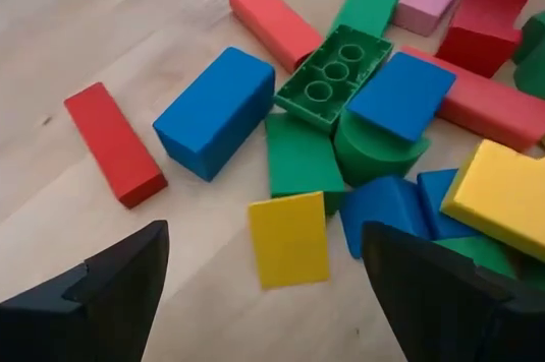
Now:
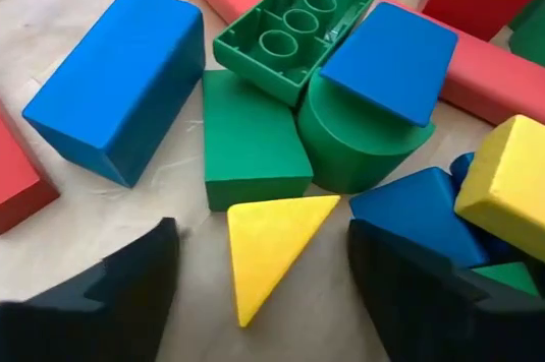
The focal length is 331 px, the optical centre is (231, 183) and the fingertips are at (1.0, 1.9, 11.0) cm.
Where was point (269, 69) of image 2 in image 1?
[311, 113]
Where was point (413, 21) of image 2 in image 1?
[419, 67]
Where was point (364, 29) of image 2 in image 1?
[381, 75]
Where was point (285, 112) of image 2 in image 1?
[325, 137]
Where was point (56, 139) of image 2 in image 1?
[170, 145]
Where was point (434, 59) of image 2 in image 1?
[431, 95]
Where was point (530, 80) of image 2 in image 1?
[516, 107]
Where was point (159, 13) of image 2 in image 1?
[243, 70]
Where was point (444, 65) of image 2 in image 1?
[437, 99]
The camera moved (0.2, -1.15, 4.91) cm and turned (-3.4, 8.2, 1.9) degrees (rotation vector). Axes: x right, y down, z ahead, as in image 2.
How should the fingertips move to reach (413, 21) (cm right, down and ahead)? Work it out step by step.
In image 1: (419, 67)
Lens distortion: small
With the camera's turn undone = (419, 67) rotated by (3.4, -8.2, -1.9) degrees = (360, 48)
Disparity in x = 360 - 413 = -53 px
Pixels from centre = 360 - 231 = 129 px
Depth = (focal length * move right - pixels from centre * move ahead) / disparity = (331 * 0.2 - 129 * 4.91) / (-53) = (66.2 - 633.39) / (-53) = -567.19 / (-53) = 10.7 cm
Right of the camera = (x - centre x) * depth / focal length = (413 - 231) * 10.7 / 331 = 5.9 cm
Down from the camera = (y - centre y) * depth / focal length = (21 - 183) * 10.7 / 331 = -5.2 cm
From the fingertips = (right, down, depth) - fingertips = (5.9, -5.2, 10.7) - (1.0, 1.9, 11.0) = (4.9, -7.1, -0.3) cm
Would the fingertips close on that exact spot? no
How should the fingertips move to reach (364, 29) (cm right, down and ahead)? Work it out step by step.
In image 1: (381, 75)
Lens distortion: small
With the camera's turn undone = (381, 75) rotated by (3.4, -8.2, -1.9) degrees = (326, 55)
Disparity in x = 326 - 364 = -38 px
Pixels from centre = 326 - 231 = 95 px
Depth = (focal length * move right - pixels from centre * move ahead) / disparity = (331 * 0.2 - 95 * 4.91) / (-38) = (66.2 - 466.45) / (-38) = -400.25 / (-38) = 10.5 cm
Right of the camera = (x - centre x) * depth / focal length = (364 - 231) * 10.5 / 331 = 4.2 cm
Down from the camera = (y - centre y) * depth / focal length = (29 - 183) * 10.5 / 331 = -4.9 cm
From the fingertips = (right, down, depth) - fingertips = (4.2, -4.9, 10.5) - (1.0, 1.9, 11.0) = (3.2, -6.8, -0.5) cm
Would the fingertips close on that exact spot? no
